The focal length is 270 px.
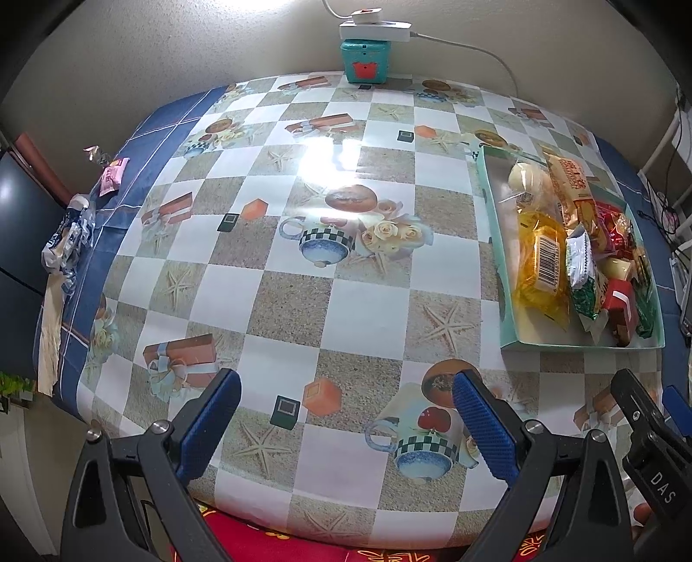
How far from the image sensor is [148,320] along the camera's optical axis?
0.748ft

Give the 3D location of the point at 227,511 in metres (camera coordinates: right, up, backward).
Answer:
(-0.102, -0.185, -0.157)

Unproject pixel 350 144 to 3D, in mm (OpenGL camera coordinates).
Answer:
(7, 191, -293)

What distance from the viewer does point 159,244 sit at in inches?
10.34

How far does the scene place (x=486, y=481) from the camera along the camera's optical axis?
0.155 m

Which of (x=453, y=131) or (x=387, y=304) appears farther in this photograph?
(x=453, y=131)

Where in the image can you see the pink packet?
(113, 176)

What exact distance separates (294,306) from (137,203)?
1.061ft

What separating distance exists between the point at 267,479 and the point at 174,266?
0.233 meters

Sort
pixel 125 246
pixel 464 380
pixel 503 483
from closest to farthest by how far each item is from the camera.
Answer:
pixel 464 380, pixel 503 483, pixel 125 246

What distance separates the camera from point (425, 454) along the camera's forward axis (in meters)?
0.172

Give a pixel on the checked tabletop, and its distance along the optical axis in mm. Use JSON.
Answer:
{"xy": [268, 302], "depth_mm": 226}

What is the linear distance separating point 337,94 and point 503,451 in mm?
484

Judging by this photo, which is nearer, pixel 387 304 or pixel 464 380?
pixel 464 380

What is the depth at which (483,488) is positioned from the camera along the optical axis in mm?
153

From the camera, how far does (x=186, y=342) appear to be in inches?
8.56

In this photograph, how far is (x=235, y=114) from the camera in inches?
13.90

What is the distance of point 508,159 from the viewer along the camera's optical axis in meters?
0.244

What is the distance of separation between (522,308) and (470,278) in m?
0.058
